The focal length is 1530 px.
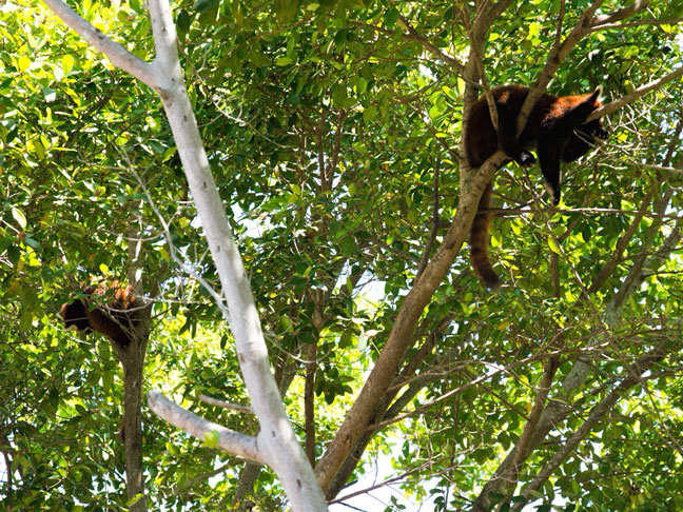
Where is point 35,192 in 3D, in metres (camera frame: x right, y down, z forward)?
(-1.78, -0.37, 8.89)

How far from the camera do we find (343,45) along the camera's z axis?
7238 millimetres

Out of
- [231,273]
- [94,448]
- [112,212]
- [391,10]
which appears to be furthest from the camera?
[94,448]

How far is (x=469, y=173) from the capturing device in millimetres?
7453

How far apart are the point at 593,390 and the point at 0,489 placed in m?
4.30

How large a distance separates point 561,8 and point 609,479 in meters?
4.45

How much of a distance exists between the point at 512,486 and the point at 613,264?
1.64 metres

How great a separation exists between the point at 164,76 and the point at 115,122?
18.2ft

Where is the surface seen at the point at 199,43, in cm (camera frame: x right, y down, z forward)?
(-78, -117, 844)

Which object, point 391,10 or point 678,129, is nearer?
point 391,10

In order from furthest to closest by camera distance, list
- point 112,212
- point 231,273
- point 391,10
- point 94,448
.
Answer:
point 94,448
point 112,212
point 391,10
point 231,273

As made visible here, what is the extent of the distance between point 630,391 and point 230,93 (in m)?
4.00

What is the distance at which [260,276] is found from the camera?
28.9 feet

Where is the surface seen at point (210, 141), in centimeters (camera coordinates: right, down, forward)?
(-86, -75, 1008)

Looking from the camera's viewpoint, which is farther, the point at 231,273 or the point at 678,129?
the point at 678,129

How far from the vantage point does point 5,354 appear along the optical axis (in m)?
13.1

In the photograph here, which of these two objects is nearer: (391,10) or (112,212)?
(391,10)

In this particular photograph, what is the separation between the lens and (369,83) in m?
8.58

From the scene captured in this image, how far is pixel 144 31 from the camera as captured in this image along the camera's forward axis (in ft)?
22.0

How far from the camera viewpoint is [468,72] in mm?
7020

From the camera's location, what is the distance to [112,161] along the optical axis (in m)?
10.8

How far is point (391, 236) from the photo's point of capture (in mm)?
9115

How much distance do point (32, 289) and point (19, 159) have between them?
89 cm
